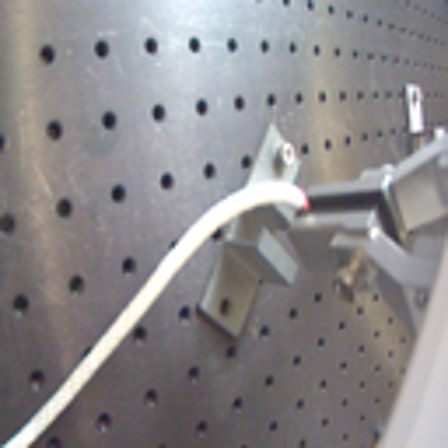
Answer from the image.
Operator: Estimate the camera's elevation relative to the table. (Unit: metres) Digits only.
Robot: 0.152
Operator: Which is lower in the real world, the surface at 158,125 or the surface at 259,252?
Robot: surface at 158,125
